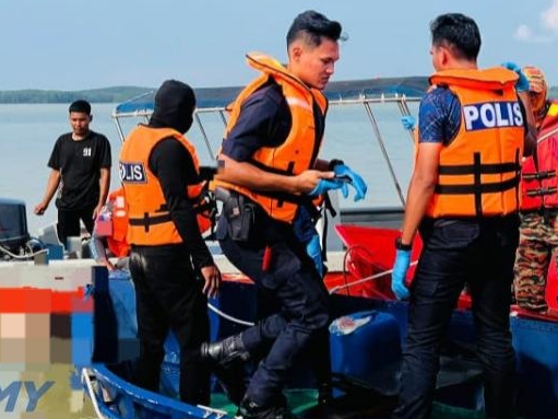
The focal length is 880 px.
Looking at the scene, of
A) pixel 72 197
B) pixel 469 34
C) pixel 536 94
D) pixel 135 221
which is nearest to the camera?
pixel 469 34

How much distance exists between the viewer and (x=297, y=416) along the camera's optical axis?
401 centimetres

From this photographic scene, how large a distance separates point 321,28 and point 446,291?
1.20 metres

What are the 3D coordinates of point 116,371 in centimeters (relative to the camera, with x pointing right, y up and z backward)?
(-88, -87, -487)

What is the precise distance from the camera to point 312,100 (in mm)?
3682

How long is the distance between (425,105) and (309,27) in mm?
653

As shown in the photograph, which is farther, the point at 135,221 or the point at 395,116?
the point at 395,116

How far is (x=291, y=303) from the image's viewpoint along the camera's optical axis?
377 centimetres

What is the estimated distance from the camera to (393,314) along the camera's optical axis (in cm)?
482

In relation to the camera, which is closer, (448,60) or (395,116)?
(448,60)

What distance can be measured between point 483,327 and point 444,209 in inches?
21.9

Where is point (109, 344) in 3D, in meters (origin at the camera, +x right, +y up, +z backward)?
(-1.02, -0.81, -5.43)

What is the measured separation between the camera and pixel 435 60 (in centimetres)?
350

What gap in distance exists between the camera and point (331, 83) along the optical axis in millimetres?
8202

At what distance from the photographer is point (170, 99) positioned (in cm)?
408

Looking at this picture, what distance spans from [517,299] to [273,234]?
2255 millimetres

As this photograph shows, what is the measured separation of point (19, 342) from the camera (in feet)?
19.1

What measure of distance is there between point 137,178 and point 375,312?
1556mm

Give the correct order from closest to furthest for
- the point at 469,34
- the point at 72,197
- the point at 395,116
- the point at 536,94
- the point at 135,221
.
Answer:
the point at 469,34 < the point at 135,221 < the point at 536,94 < the point at 395,116 < the point at 72,197

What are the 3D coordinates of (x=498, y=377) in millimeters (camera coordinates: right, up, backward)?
(883, -676, -3514)

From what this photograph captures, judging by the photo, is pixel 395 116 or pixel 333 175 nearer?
pixel 333 175

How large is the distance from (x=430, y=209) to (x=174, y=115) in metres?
1.35

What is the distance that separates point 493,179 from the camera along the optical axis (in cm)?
332
